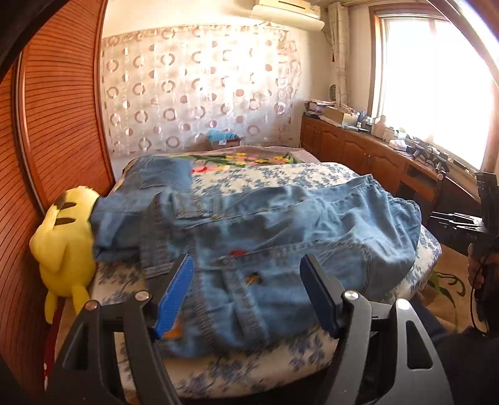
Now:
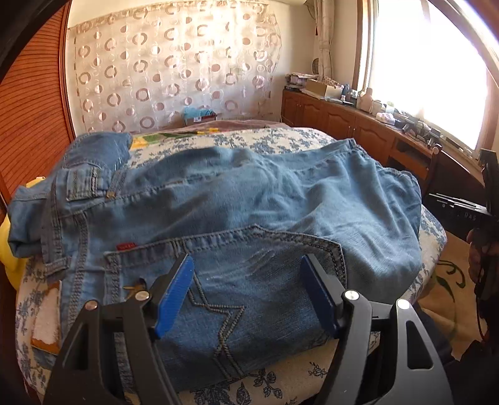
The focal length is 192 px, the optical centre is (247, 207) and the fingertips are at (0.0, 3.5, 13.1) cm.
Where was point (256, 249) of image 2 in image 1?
[321, 251]
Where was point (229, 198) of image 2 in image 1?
[304, 222]
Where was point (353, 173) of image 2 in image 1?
[371, 203]
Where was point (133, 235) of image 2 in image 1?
[240, 245]
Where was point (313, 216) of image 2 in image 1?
[351, 233]
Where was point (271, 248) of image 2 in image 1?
[331, 251]
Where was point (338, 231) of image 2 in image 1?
[365, 242]
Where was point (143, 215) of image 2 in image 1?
[244, 231]
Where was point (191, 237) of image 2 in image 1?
[284, 246]
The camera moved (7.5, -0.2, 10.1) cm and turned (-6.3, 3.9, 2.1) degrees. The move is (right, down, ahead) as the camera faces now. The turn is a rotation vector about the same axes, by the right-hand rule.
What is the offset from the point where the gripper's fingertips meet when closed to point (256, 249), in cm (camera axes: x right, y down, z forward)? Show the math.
Same point in image 1: (321, 251)
Lens distortion: too large to triangulate
Estimated depth ≈ 13.9 cm
Right of the camera = (x - centre x) · depth / focal length = (256 - 247) · 13.9 / 192 = 0.7 cm
Down from the camera = (y - centre y) · depth / focal length = (249 - 207) · 13.9 / 192 = 3.0 cm
Offset = (right, down, depth) - fingertips = (0.7, 3.0, 13.9) - (0.0, 3.5, 13.1) = (0.7, -0.5, 0.8) cm
Is that point where the fingertips would close? maybe
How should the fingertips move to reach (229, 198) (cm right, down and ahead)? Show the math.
Same point in image 1: (304, 222)
Lens distortion: small
Without the rotation = (304, 222) rotated by (6.3, -3.9, -2.1) degrees = (290, 199)
Parallax in x = 290 - 229 = 61 px
Pixels from centre = 290 - 247 = 43 px
Depth = (focal length · move right - pixels from centre · move ahead) / parallax = (192 · 7.5 - 43 · 10.1) / 61 = (1440 - 434.3) / 61 = 1005.7 / 61 = 16.5 cm
Right of the camera = (x - centre x) · depth / focal length = (229 - 247) · 16.5 / 192 = -1.5 cm
Down from the camera = (y - centre y) · depth / focal length = (198 - 207) · 16.5 / 192 = -0.8 cm
Offset = (right, down, depth) - fingertips = (-1.5, -0.8, 16.5) - (0.0, 3.5, 13.1) = (-1.5, -4.3, 3.4) cm
Is that point where the fingertips would close? no
